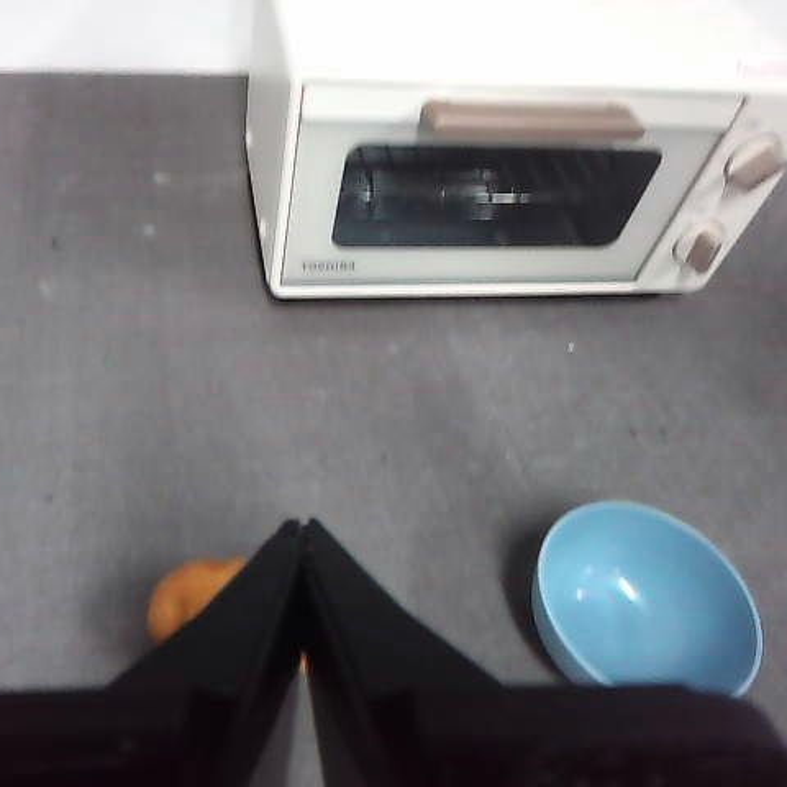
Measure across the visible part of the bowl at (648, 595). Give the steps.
Physical size ≈ 12.2 cm
Edge pixels: (531, 585), (755, 605)
Apparent size = √((755 − 531)² + (605 − 585)²) = 225 px
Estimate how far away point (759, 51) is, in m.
0.497
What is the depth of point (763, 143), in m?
0.496
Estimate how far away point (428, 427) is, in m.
0.529
